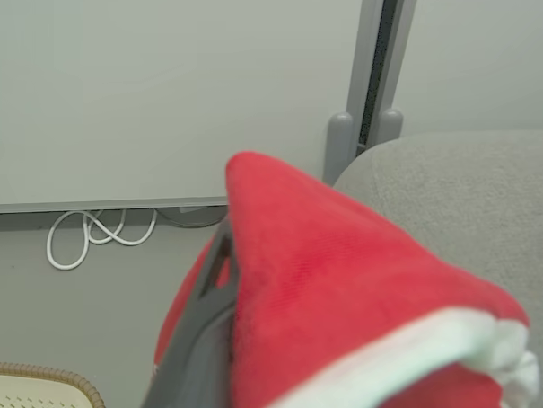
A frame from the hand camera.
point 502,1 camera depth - 60.9 cm
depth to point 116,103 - 65.0 cm
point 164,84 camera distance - 63.7 cm
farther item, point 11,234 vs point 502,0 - Point 11,234
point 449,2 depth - 60.6 cm
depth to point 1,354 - 60.9 cm
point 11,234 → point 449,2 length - 82.8 cm
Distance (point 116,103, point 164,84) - 8.1 cm
